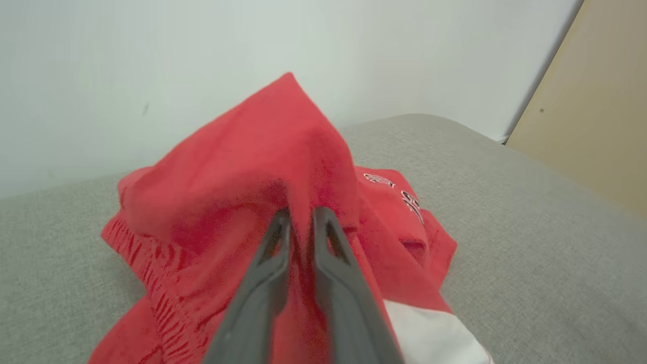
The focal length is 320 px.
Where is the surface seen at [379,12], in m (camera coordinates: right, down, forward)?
(0.097, -0.294, 0.584)

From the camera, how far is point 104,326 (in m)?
0.147

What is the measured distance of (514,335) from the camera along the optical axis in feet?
0.695

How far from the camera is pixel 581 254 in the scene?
31.5 centimetres

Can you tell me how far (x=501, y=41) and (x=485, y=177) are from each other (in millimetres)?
646

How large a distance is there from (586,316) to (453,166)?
209mm

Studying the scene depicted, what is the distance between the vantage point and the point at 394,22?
2.025ft

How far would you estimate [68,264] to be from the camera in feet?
0.566

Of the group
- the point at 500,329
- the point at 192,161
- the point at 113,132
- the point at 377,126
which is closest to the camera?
the point at 192,161

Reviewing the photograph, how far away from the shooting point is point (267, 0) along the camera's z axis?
44.7 centimetres

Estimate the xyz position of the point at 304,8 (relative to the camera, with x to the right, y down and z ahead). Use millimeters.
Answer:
(-28, -255, 489)

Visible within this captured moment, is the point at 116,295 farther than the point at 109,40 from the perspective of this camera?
No

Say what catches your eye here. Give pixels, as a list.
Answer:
- garment [244,175]

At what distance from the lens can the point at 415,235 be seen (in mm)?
177

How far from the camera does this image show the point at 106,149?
39.5 centimetres

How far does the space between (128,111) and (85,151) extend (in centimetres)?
7.4

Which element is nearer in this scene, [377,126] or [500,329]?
[500,329]

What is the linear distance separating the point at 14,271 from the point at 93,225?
51mm
